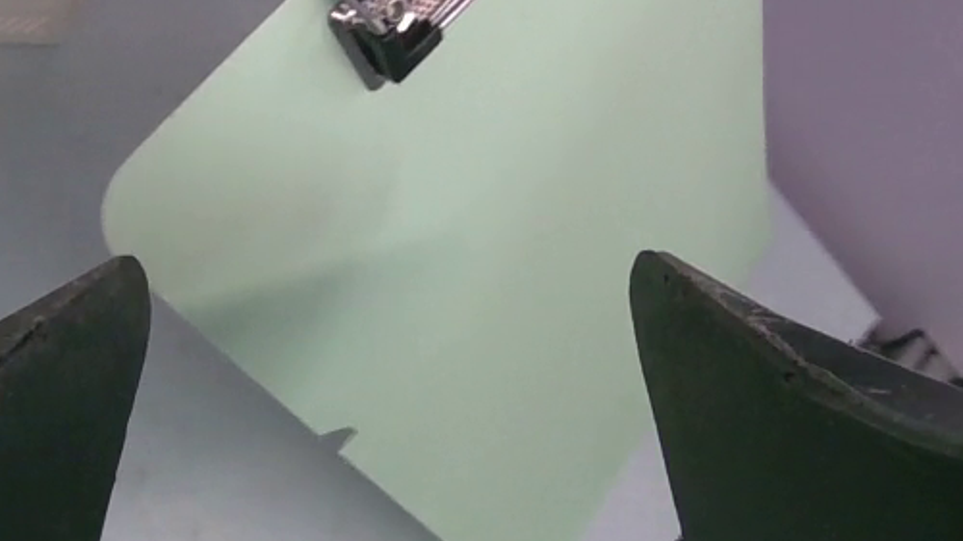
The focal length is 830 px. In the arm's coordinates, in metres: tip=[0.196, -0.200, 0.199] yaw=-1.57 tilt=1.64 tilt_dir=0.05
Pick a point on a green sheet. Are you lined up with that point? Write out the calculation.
Green sheet: pixel (390, 235)
Going straight down, the gripper lands at: (266, 393)
Offset right in the picture ≈ 0.016 m
Offset up in the picture ≈ 0.035 m
Picture right, in the arm's axes = (cos(yaw), sin(yaw)) = (cos(-1.57), sin(-1.57)) = (0.001, -1.000)
Picture up, in the arm's axes = (-sin(yaw), cos(yaw)) = (1.000, 0.001)
Move = offset right × picture right + offset up × picture up = 0.016 × (0.001, -1.000) + 0.035 × (1.000, 0.001) = (0.035, -0.016) m
Goal = tip + move = (0.196, -0.200) + (0.035, -0.016) = (0.231, -0.216) m
Distance to move = √(0.035² + (-0.016)²) = 0.038 m
Lined up (within 0.02 m)? 0.038 ≥ 0.02, so no
